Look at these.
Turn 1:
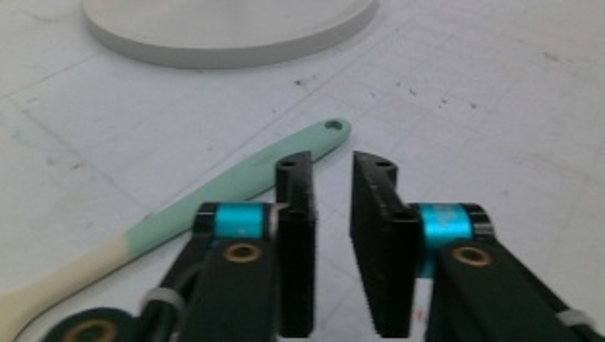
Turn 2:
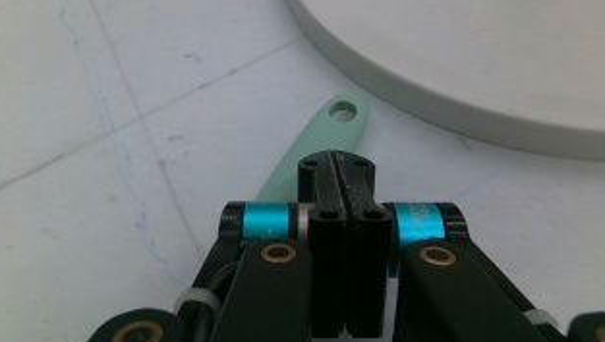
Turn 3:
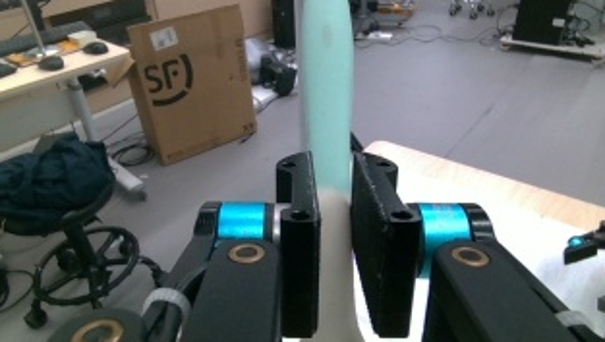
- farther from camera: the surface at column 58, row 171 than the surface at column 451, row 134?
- nope
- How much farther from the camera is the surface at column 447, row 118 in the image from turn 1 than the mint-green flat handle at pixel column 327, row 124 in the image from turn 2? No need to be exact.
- 87 mm
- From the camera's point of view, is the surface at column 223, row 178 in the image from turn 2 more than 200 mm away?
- nope
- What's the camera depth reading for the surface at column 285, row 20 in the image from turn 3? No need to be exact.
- 3086 mm
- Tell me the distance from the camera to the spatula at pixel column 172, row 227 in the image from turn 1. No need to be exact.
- 153 mm
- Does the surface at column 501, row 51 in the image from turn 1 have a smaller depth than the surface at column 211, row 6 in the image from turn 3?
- yep
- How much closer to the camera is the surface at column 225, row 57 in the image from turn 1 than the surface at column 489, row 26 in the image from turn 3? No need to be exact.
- 3371 mm
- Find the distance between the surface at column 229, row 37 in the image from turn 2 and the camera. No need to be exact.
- 150 mm
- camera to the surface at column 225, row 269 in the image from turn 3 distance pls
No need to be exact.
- 65 mm
